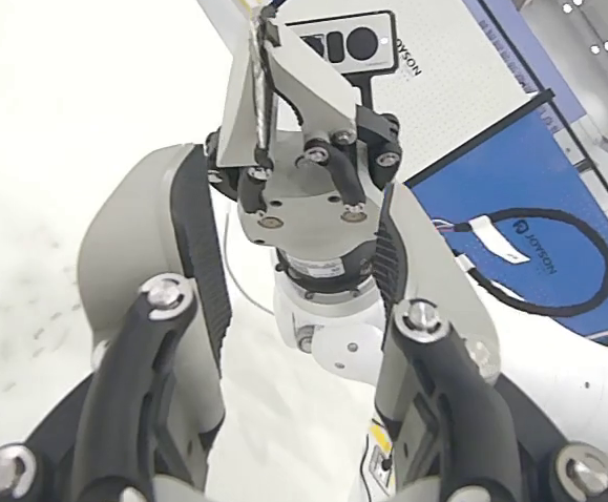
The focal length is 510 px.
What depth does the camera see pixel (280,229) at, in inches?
8.9 in, roughly.

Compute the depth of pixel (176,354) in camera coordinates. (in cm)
Close to 8.6 cm.

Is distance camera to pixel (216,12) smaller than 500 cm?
yes

